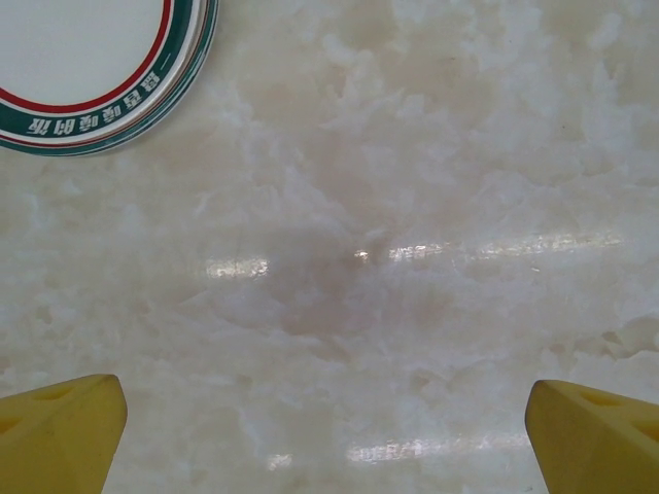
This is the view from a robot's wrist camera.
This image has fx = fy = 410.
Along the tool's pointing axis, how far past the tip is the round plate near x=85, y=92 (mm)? Estimated 200 mm.
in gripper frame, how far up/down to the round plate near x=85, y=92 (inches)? It's 2.0 in up.
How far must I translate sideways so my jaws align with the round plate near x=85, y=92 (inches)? Approximately 5.9 in left.
